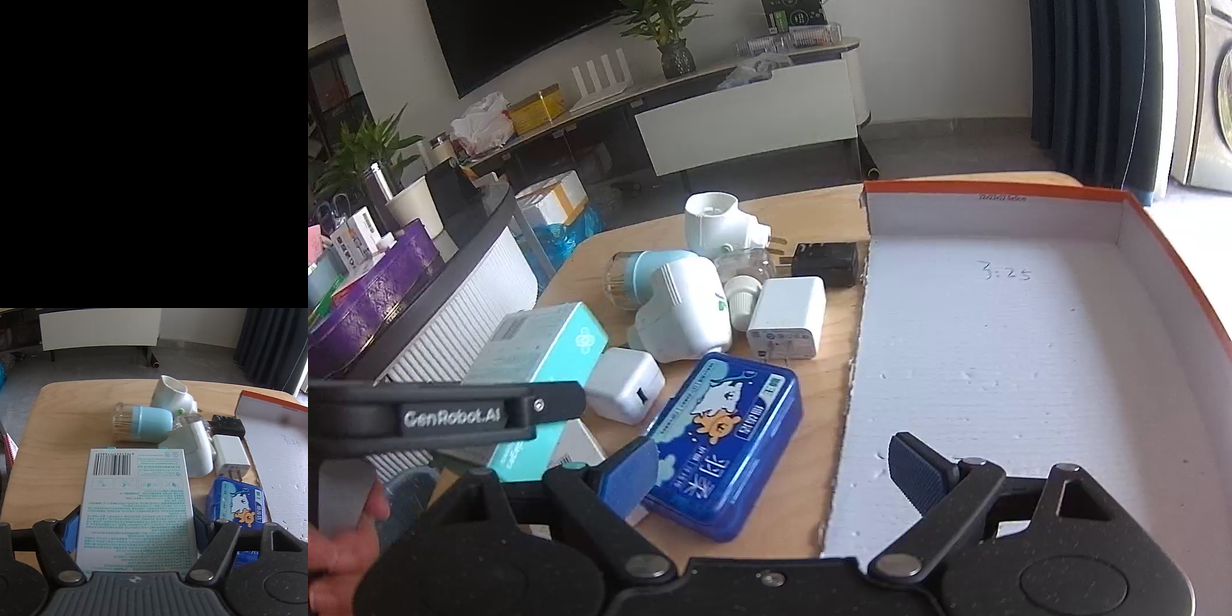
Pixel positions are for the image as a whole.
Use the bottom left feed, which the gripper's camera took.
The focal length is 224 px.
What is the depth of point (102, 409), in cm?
33.1
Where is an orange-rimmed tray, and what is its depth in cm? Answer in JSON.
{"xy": [287, 406], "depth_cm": 31.8}
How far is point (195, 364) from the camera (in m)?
1.35
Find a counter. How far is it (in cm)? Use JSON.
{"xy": [57, 446], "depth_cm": 27.4}
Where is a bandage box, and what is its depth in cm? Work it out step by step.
Location: (138, 503)
Endpoints: (80, 513), (192, 507)
Apparent size = sqrt((192 - 80)^2 + (513 - 507)^2) = 112 px
Actual size ≈ 6.5 cm
Distance from the camera = focal length * actual size / apparent size = 224 * 6.5 / 112 = 13.0 cm
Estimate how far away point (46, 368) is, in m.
1.19
